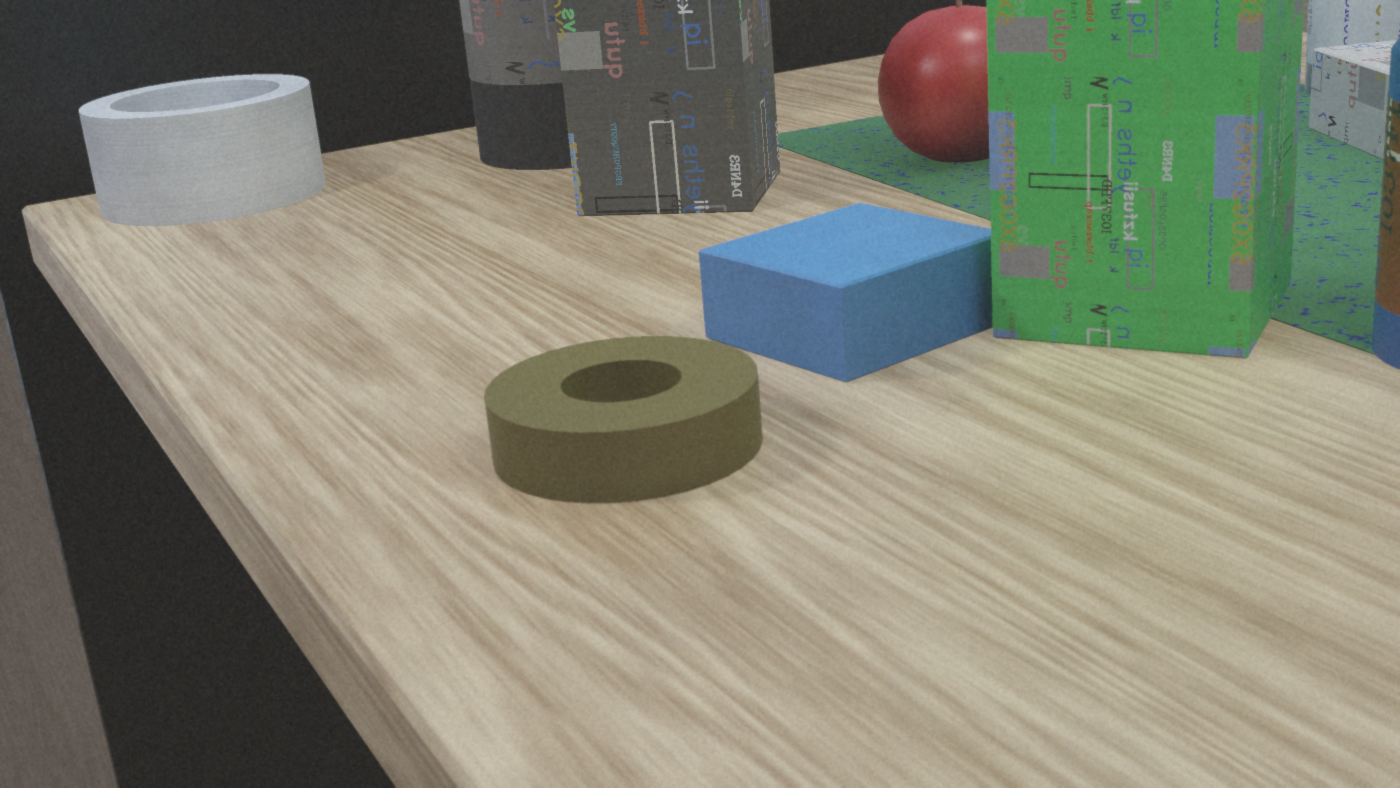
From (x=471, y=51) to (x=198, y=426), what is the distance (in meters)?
0.341

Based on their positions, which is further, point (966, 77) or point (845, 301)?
point (966, 77)

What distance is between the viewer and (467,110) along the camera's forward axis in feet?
3.303

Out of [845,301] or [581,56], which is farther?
[581,56]

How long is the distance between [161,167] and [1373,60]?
0.512 metres

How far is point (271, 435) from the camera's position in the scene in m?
0.468

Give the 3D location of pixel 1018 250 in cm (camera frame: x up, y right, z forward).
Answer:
(4.2, 9.3, 48.0)

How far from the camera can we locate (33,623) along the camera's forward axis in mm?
2355

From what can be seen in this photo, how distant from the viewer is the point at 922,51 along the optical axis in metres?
0.679

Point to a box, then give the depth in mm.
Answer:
(849, 289), 461 mm

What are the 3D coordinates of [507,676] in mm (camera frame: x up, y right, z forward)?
(-57, -38, 329)

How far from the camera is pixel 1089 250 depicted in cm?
47.0

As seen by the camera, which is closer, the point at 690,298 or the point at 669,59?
the point at 690,298

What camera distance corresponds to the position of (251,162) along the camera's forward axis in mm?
725

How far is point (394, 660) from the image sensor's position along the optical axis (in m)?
0.339

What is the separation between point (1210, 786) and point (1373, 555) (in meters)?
0.097

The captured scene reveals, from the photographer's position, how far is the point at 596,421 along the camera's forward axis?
405mm

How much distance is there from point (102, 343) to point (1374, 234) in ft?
1.520
